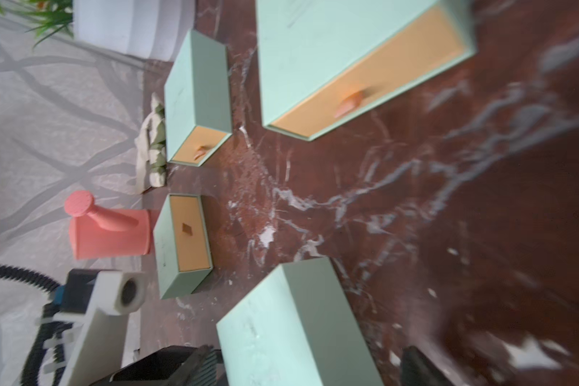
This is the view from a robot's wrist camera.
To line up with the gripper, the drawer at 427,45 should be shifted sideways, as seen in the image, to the left.
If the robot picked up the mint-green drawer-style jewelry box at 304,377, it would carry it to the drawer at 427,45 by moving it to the right in the frame.
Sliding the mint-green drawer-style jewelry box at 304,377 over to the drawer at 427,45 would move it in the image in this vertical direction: up.
